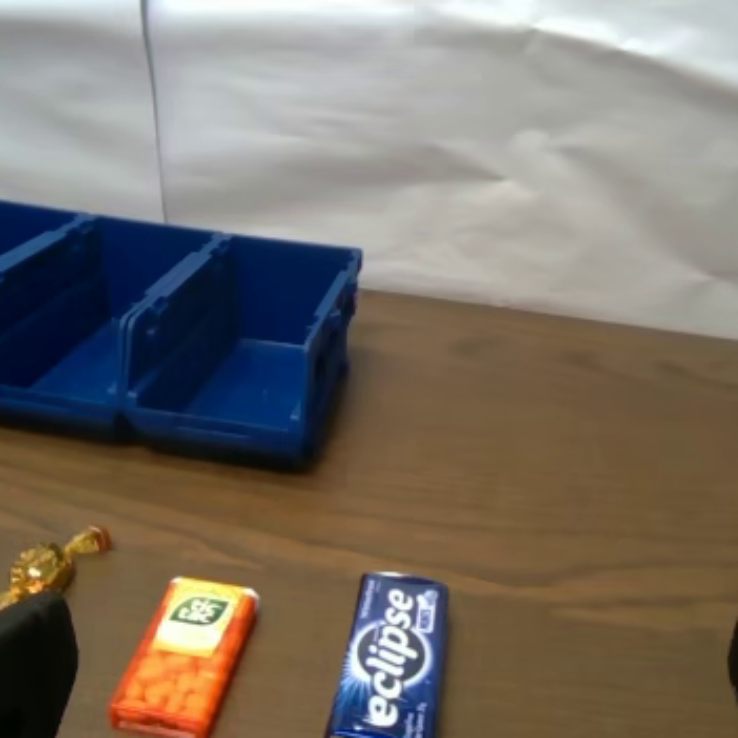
Which side would I find the orange box seen at (x=186, y=652) on relative to my fingers, left or right? left
Is the gripper to the left of the blue pack seen at (x=387, y=661) in the image? Reply YES or NO. NO
How far to go forward till I'm level with the blue pack seen at (x=387, y=661) in cm? 10.4 centimetres
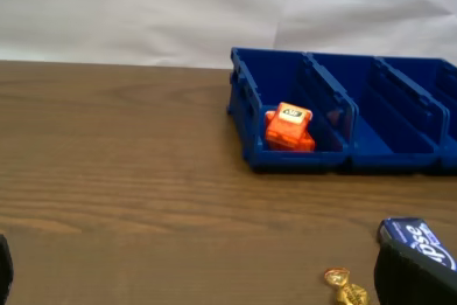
Which side would I find the orange candy seen at (x=289, y=126) on relative to my fingers, left or right? right
How far to go forward till I'm level with the orange candy seen at (x=289, y=126) in cm? 29.2 centimetres
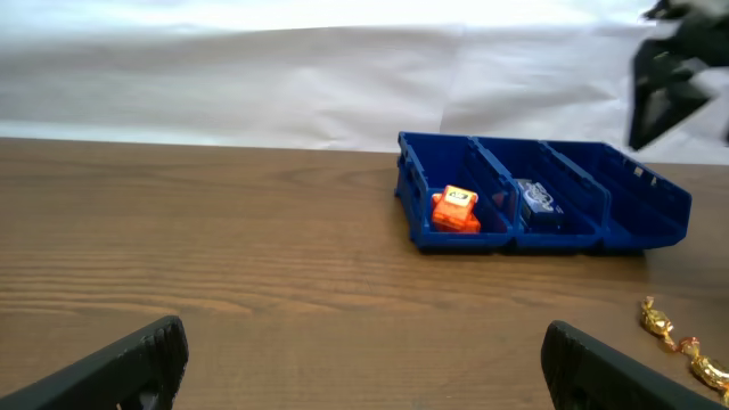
Which side would I find the silver-foil candy seen at (x=535, y=198) on relative to my fingers, left or right? right
How far to go forward till I'm level with the silver-foil candy seen at (x=535, y=198) in cm? 33.2 centimetres
